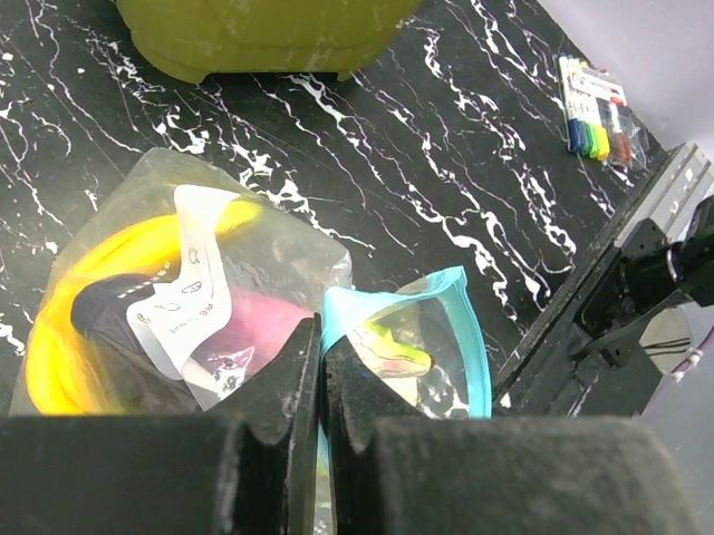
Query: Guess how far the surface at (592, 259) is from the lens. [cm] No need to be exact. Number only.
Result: 54
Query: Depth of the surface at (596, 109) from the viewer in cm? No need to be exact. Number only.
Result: 61
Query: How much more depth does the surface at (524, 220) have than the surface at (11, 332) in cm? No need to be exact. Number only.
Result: 23
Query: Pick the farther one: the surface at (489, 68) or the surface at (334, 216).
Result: surface at (489, 68)
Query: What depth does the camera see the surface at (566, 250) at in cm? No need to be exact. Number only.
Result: 53
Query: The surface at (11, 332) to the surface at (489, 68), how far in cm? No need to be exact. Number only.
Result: 54
